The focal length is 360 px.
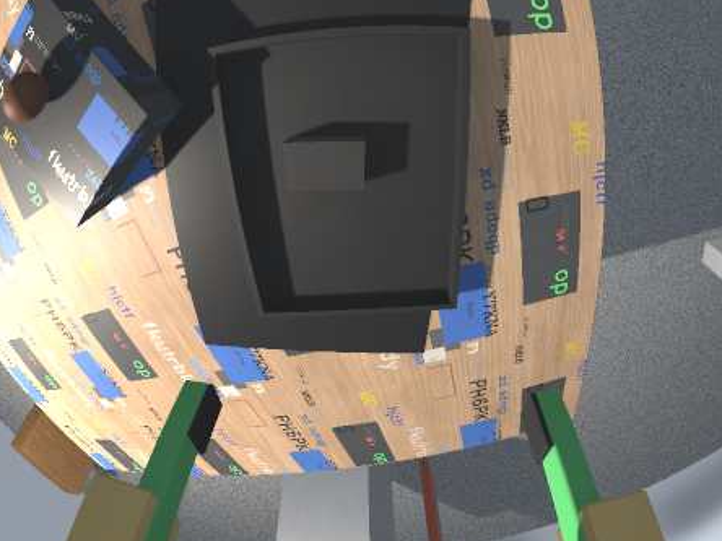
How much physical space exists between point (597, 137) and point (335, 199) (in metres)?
0.24

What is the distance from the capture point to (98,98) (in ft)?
0.64

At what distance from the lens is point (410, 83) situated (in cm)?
24.6

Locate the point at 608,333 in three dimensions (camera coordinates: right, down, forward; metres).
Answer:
(1.233, 0.315, 1.506)

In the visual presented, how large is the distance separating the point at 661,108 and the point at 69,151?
1.61 m

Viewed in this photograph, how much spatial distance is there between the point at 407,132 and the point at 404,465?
2273mm

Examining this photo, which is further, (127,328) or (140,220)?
(127,328)

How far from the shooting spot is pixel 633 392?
5.842ft

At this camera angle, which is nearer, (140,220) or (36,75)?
(36,75)

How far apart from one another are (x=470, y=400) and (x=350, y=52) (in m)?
0.41

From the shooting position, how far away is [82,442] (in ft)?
1.84

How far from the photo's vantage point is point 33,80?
0.16m

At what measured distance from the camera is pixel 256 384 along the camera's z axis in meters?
0.42

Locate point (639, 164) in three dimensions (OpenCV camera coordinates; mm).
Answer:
(1058, -416, 1067)

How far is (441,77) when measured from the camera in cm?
24.2

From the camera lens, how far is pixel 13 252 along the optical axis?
0.33 metres

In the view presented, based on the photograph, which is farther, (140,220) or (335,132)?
(140,220)
